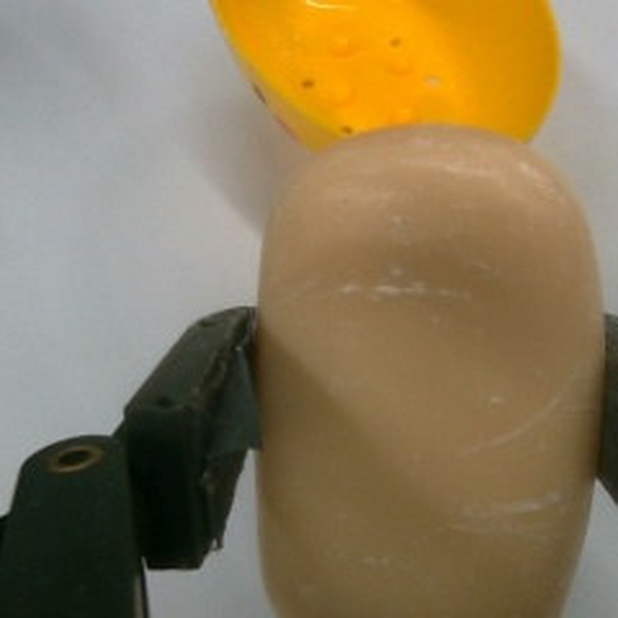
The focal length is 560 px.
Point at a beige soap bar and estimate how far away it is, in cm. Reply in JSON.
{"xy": [431, 336], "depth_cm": 7.9}
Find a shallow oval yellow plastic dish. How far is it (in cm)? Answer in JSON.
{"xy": [359, 65], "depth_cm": 18.0}
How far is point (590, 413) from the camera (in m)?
0.085
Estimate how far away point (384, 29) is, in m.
0.183
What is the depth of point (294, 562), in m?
0.086
